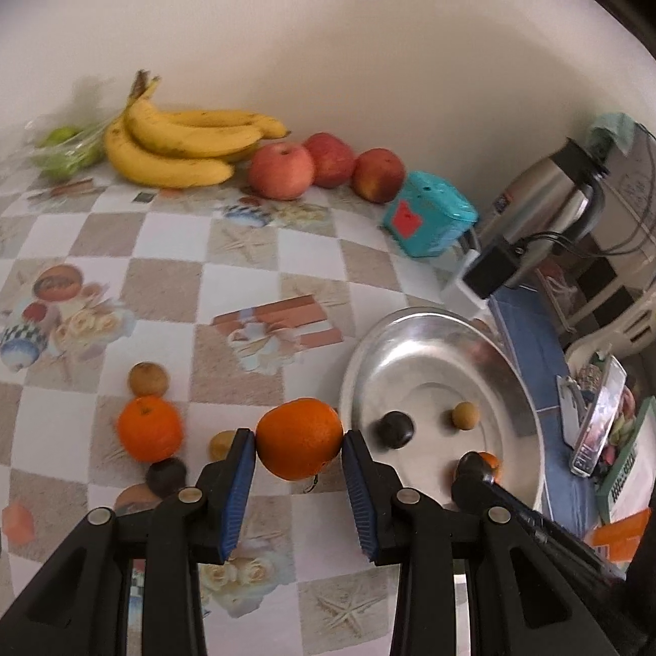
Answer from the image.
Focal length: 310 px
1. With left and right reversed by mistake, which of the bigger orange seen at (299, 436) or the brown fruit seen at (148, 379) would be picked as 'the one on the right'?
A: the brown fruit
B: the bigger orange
A: the brown fruit
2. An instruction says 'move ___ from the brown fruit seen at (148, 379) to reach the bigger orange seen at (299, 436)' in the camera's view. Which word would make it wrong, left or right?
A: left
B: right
A: left
